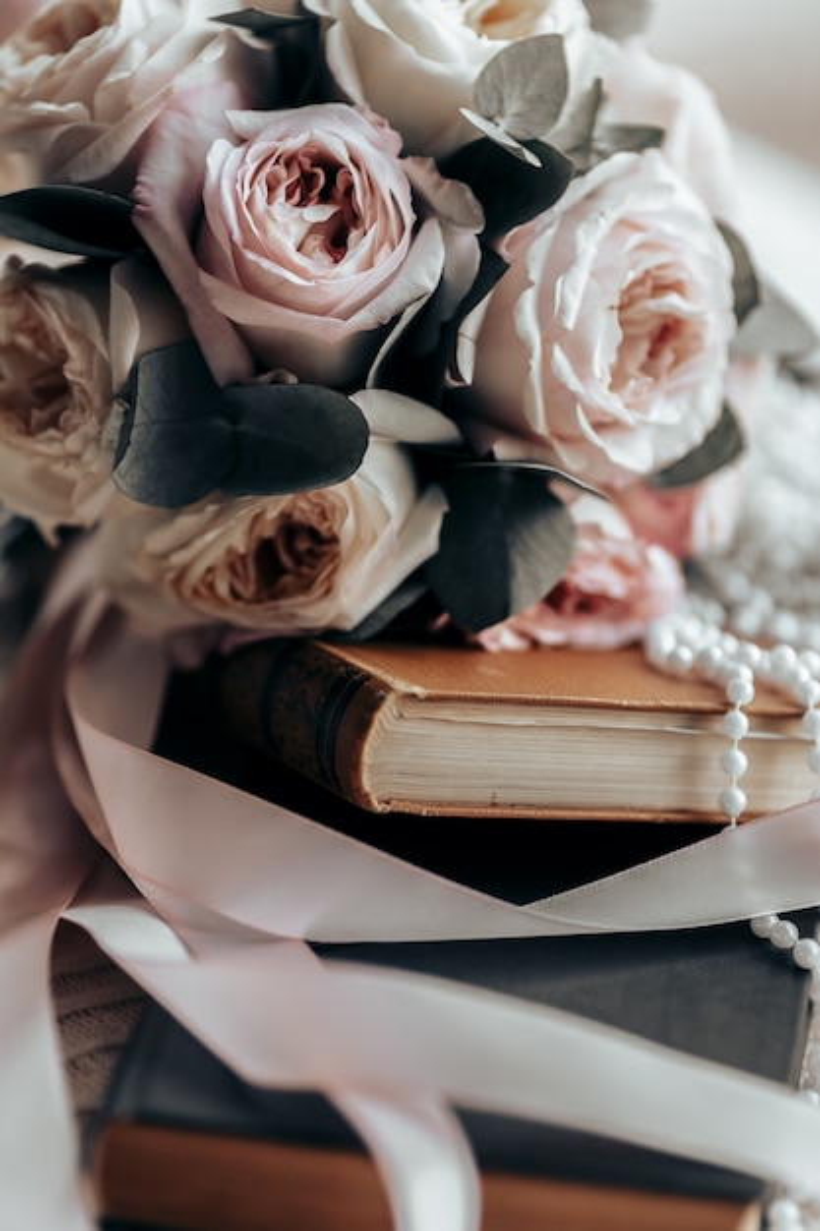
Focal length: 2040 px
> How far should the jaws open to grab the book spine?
~2.8 centimeters.
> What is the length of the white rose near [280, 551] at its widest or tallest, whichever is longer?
~8.2 centimeters.
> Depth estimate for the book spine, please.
~47.0 centimeters.
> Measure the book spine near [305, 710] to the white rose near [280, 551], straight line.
~4.4 centimeters.
